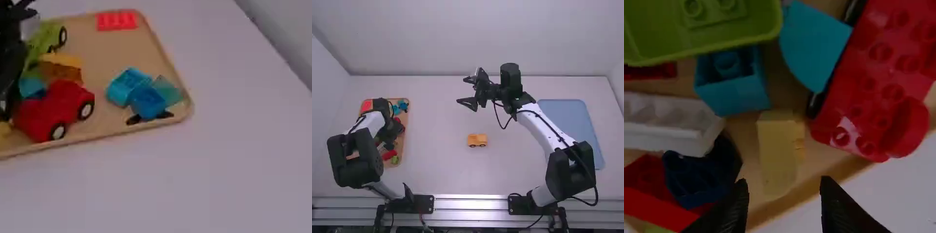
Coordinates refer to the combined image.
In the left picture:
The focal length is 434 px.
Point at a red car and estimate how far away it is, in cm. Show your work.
Position in the image: (53, 110)
Edges: (23, 131), (87, 90)
Span in pixels = √((87 − 23)² + (131 − 90)²) = 76 px
Physical span ≈ 9.3 cm
Depth = focal length × physical span ÷ span in pixels = 434 × 9.3 ÷ 76 = 53.1 cm
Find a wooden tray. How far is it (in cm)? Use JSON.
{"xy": [111, 54], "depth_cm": 65.2}
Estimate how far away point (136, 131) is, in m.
0.53
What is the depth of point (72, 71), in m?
0.59
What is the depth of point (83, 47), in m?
0.67
